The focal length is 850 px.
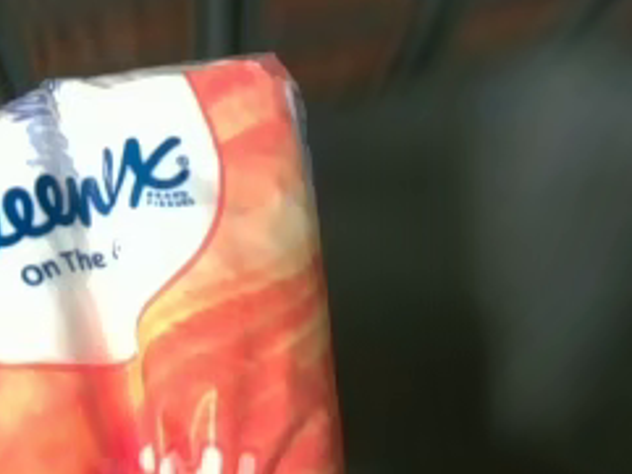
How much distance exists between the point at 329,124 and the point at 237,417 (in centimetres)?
10.7

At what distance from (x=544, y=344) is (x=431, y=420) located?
0.089ft

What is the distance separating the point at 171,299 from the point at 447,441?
0.347 ft

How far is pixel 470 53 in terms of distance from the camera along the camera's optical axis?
16.6cm

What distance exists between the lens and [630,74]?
0.18 metres

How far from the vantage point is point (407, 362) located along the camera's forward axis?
0.17m

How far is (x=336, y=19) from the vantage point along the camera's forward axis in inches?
5.46

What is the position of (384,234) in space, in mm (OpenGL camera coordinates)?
(12, 0, -173)

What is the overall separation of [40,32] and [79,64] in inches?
0.42

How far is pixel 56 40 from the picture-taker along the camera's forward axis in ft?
0.38

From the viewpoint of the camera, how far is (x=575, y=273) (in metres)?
0.18

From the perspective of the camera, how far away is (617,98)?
0.601 ft

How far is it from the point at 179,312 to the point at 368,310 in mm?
100

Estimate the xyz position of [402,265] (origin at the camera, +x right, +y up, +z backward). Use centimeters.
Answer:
(1.6, -0.6, -17.2)

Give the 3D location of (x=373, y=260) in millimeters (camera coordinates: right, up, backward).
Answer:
(10, -5, -171)

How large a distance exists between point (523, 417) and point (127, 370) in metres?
0.12

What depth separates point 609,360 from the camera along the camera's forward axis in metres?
0.17

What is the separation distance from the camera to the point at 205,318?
7.1cm
